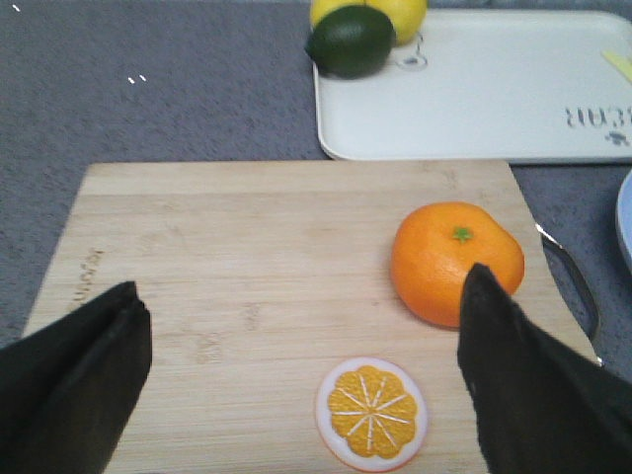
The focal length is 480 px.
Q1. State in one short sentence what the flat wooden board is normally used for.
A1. It is normally used for cutting food on.

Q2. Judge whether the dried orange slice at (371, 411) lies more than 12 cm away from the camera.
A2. Yep

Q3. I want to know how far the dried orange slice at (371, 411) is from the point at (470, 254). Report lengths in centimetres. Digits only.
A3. 9.9

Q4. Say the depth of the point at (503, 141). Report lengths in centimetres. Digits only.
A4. 43.2

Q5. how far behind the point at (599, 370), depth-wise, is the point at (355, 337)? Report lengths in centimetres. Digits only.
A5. 21.1

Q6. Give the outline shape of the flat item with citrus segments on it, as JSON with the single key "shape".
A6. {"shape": "circle"}

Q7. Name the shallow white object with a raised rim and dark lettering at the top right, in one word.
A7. tray

